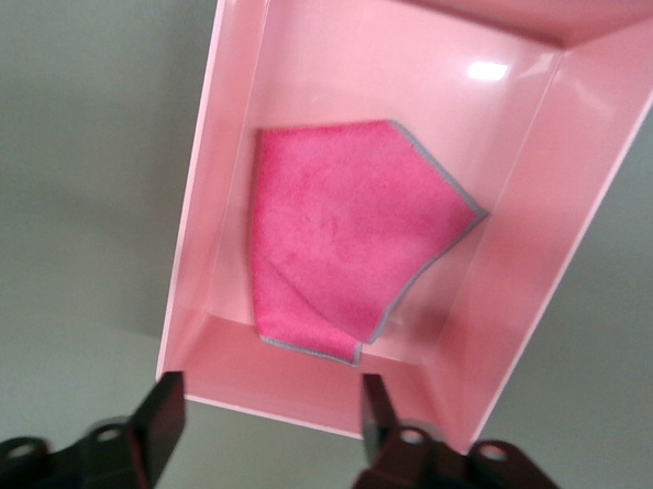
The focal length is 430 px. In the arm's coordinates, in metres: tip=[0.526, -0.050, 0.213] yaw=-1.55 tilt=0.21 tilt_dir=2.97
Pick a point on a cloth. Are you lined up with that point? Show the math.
Cloth: pixel (358, 209)
Going straight down, the gripper lands at: (298, 230)
Gap right in the picture ≈ 0.050 m
Gap up in the picture ≈ 0.019 m
Picture right, in the arm's axes = (cos(yaw), sin(yaw)) = (cos(-1.55), sin(-1.55)) = (0.021, -1.000)
Picture up, in the arm's axes = (-sin(yaw), cos(yaw)) = (1.000, 0.021)
Move = gap right × picture right + gap up × picture up = 0.050 × (0.021, -1.000) + 0.019 × (1.000, 0.021) = (0.020, -0.050) m
Target = tip + move = (0.526, -0.050) + (0.020, -0.050) = (0.546, -0.100) m
Length of the move = √(0.020² + (-0.050)²) = 0.054 m
Lined up (within 0.02 m)? 0.054 ≥ 0.02, so no
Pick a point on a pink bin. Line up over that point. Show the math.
Pink bin: pixel (517, 74)
Going straight down, the gripper lands at: (298, 230)
Gap right in the picture ≈ 0.168 m
Gap up in the picture ≈ 0.124 m
Picture right, in the arm's axes = (cos(yaw), sin(yaw)) = (cos(-1.55), sin(-1.55)) = (0.021, -1.000)
Picture up, in the arm's axes = (-sin(yaw), cos(yaw)) = (1.000, 0.021)
Move = gap right × picture right + gap up × picture up = 0.168 × (0.021, -1.000) + 0.124 × (1.000, 0.021) = (0.128, -0.165) m
Target = tip + move = (0.526, -0.050) + (0.128, -0.165) = (0.654, -0.215) m
Length of the move = √(0.128² + (-0.165)²) = 0.209 m
Already lined up (within 0.02 m)? 0.209 ≥ 0.02, so no
